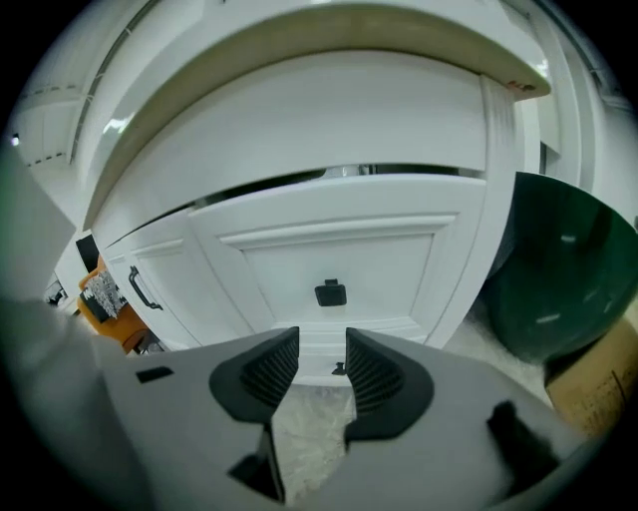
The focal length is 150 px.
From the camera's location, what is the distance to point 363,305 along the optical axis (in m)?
0.17

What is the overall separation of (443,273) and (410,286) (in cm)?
3.9

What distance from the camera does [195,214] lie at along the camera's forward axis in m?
0.12

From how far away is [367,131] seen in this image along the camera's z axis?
8.3 centimetres

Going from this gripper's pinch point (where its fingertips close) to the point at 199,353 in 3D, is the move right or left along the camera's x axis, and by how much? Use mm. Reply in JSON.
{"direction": "left", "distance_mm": 52}

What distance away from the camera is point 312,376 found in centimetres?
30.3

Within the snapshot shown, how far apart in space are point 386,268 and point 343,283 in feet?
0.15

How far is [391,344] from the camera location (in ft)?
0.25

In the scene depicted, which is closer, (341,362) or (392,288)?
(392,288)

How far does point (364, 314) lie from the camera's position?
0.17 metres

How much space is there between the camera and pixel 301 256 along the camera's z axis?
0.14m

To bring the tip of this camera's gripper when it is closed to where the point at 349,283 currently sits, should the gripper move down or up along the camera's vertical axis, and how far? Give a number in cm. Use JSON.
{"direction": "up", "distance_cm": 2.4}

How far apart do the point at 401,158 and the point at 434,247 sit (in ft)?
0.28

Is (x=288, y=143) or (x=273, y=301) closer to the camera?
(x=288, y=143)

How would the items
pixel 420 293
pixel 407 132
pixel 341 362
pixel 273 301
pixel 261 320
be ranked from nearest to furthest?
pixel 407 132 < pixel 420 293 < pixel 273 301 < pixel 261 320 < pixel 341 362

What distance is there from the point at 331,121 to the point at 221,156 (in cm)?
9.0

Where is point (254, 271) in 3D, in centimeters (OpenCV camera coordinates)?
(-7.2, 1.8, 15.4)

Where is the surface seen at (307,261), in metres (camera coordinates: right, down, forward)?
(-0.013, 0.006, 0.141)

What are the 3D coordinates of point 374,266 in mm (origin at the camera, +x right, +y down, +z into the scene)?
(50, 11, 137)

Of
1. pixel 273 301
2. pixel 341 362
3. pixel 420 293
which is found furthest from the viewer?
pixel 341 362

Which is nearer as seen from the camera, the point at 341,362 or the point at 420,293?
the point at 420,293

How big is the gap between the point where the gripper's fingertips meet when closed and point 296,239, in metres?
0.07

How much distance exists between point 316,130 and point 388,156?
0.05m

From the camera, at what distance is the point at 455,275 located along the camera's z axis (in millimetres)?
134

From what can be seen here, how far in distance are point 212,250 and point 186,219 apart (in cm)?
4.5

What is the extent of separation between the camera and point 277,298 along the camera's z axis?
172mm

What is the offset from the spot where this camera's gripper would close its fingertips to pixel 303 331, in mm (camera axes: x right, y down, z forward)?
(-19, 57, 95)
